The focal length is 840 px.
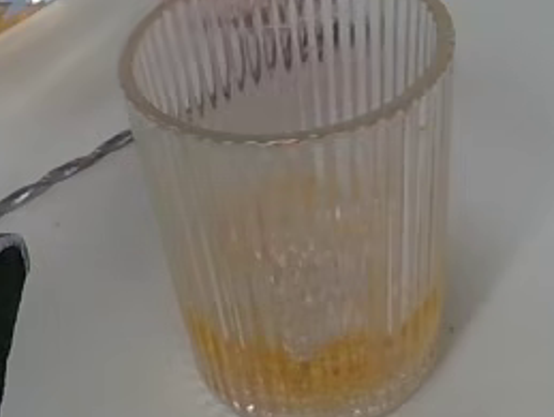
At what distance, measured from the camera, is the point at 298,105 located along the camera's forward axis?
207mm

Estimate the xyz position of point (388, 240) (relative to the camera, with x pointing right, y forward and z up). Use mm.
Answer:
(22, 171, -6)

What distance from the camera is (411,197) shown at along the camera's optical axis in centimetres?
16.8

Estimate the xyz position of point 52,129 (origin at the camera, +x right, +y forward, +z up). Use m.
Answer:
(-0.085, 0.315, 0.031)

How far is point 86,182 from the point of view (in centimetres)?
28.9

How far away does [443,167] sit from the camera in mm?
179

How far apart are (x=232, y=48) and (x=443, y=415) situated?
0.104 metres

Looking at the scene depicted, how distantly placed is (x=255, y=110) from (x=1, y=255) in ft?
0.408

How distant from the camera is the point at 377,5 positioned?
0.184m

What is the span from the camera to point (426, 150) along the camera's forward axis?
16.4 cm

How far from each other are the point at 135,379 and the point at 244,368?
1.80 inches

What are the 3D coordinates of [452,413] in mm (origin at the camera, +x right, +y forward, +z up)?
(43, 212, -51)

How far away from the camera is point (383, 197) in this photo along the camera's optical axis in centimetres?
16.2

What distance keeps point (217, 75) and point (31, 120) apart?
0.145 metres

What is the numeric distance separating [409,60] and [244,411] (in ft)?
0.308

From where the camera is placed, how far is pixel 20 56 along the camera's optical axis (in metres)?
0.357

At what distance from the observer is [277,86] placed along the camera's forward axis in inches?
8.07

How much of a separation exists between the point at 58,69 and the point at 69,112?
0.108 feet
